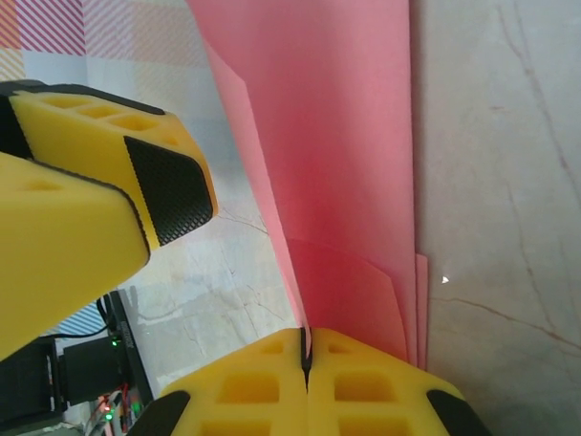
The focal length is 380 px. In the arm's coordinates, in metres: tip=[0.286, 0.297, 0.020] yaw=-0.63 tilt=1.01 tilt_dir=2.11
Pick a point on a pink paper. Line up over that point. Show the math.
Pink paper: at (309, 53)
Spot straight below the gripper: (341, 337)
Gap right in the image ≈ -0.002 m
Gap up in the image ≈ 0.072 m
Image right, in the arm's axes = (cos(yaw), sin(yaw)) = (cos(-0.63), sin(-0.63)) = (0.808, -0.589)
Image up, in the arm's axes = (-sin(yaw), cos(yaw)) = (0.589, 0.808)
Move = gap right × image right + gap up × image up = -0.002 × (0.808, -0.589) + 0.072 × (0.589, 0.808) = (0.041, 0.059) m
Goal = tip + move = (0.286, 0.297) + (0.041, 0.059) = (0.327, 0.356) m
Distance to move = √(0.041² + 0.059²) = 0.072 m
Lined up before moving (within 0.02 m)? 0.072 ≥ 0.02, so no
